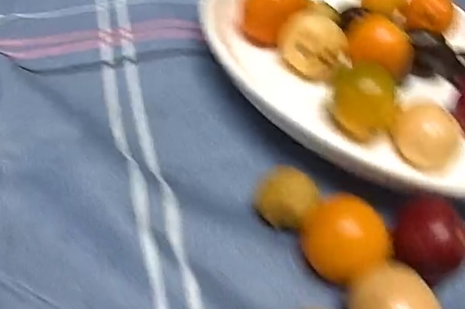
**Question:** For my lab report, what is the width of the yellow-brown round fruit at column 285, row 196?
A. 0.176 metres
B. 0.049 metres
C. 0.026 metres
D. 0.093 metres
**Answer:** C

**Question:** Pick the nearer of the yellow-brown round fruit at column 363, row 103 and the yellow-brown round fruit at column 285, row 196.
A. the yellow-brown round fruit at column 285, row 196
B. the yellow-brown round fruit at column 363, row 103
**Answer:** A

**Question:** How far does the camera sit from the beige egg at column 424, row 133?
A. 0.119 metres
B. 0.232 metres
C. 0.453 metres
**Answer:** B

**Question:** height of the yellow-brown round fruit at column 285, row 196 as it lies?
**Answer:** 0.017 metres

